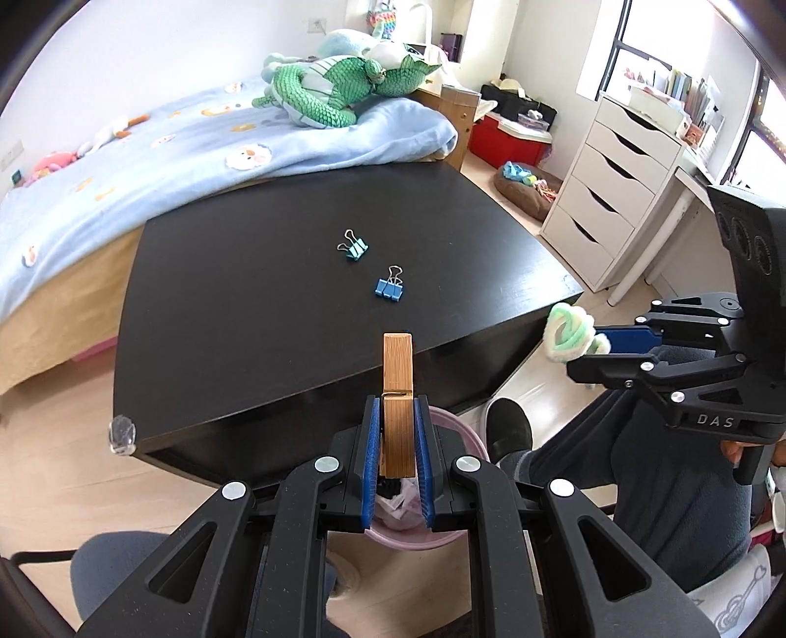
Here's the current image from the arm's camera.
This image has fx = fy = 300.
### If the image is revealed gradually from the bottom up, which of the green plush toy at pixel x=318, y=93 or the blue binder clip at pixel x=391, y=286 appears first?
the blue binder clip

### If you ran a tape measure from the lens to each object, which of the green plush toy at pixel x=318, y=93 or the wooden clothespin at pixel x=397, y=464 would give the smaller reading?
the wooden clothespin

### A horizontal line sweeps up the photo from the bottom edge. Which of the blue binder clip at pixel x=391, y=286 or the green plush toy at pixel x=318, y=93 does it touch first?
the blue binder clip

